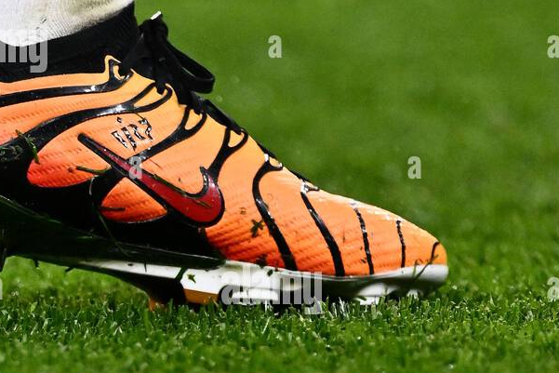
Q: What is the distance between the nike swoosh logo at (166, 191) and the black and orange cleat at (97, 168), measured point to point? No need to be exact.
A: roughly 35 millimeters
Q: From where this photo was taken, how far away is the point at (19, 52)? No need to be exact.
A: roughly 937 millimeters
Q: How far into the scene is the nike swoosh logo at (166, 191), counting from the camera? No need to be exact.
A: roughly 947 millimeters
